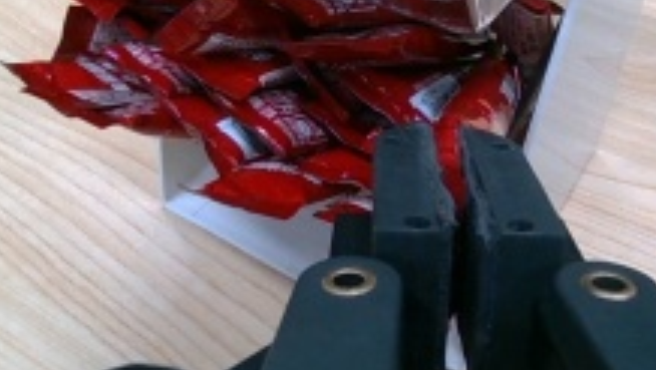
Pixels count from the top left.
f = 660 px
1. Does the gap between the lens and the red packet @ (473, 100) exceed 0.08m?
Yes
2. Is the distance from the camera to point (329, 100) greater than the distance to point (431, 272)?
Yes
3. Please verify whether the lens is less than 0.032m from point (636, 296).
No
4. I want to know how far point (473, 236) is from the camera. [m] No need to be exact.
Roughly 0.09m from the viewpoint.
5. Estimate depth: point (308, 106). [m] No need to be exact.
Maybe 0.16m.
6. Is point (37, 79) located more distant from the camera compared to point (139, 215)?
No
